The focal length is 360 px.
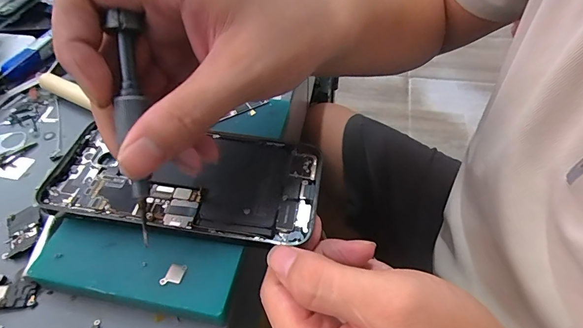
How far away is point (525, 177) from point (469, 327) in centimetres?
13.0

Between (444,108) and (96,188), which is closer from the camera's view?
(96,188)

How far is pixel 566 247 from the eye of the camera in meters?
0.204

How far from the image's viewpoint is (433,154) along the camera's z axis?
554 millimetres

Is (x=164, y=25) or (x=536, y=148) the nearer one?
(x=164, y=25)

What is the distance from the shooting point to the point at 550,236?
8.44 inches

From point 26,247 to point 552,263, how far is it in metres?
0.306

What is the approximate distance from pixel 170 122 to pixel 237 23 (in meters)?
0.054

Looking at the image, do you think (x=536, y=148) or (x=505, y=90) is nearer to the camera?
(x=536, y=148)

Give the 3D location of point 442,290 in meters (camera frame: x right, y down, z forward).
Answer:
(0.064, 0.053, 0.153)

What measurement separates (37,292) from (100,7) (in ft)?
0.508

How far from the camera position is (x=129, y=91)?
0.534 feet

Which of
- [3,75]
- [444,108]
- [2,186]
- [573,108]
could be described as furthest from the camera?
[444,108]

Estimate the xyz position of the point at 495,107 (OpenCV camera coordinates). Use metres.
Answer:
(0.164, -0.046, 0.292)

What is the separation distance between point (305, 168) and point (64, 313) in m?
0.153

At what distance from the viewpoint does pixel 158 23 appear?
167 mm

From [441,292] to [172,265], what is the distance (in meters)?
0.130

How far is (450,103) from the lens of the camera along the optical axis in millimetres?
1384

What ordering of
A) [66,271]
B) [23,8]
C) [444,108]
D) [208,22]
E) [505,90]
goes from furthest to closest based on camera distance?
[444,108] > [23,8] > [505,90] > [66,271] > [208,22]

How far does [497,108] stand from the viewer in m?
0.288

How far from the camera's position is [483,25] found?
0.360 metres

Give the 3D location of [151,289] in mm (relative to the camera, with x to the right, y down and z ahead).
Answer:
(-70, 63, 182)

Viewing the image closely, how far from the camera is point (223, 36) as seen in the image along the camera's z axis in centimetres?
16.5
